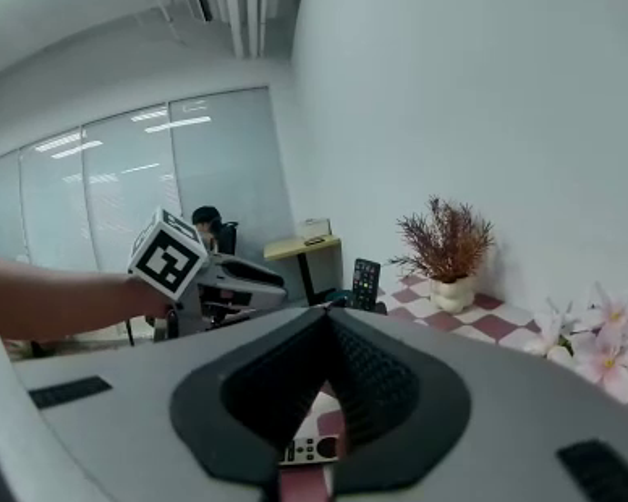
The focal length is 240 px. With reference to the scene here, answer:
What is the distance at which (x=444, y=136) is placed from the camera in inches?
20.49

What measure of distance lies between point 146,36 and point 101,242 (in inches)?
92.41

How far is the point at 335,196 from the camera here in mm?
1669

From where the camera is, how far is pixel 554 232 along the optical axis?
1.075 ft

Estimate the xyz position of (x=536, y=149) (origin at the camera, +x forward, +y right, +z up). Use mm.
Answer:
(305, 389, 154)

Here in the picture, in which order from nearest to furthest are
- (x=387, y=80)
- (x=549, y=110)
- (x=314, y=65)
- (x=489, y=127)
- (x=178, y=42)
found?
(x=549, y=110) < (x=489, y=127) < (x=387, y=80) < (x=314, y=65) < (x=178, y=42)

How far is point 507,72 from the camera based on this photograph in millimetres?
288

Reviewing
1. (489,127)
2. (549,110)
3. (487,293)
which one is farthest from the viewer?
(487,293)

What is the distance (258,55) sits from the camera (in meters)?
2.036

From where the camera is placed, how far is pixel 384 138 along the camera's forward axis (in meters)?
0.812

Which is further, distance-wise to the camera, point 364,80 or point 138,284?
point 364,80

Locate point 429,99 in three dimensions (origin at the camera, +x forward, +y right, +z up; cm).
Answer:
(51.6, 30.7, 38.5)

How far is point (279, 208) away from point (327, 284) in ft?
2.922

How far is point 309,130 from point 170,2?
216.8 centimetres

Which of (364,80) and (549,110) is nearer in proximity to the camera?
(549,110)

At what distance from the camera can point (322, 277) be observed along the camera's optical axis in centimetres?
242.7

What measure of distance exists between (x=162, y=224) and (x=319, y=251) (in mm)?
2119

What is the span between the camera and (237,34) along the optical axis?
164.5 cm

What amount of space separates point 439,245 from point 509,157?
237mm

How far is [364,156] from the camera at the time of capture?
1026 millimetres

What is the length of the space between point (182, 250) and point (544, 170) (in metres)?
0.556

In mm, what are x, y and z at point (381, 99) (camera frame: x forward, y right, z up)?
(742, 242, 534)

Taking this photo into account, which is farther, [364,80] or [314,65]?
[314,65]
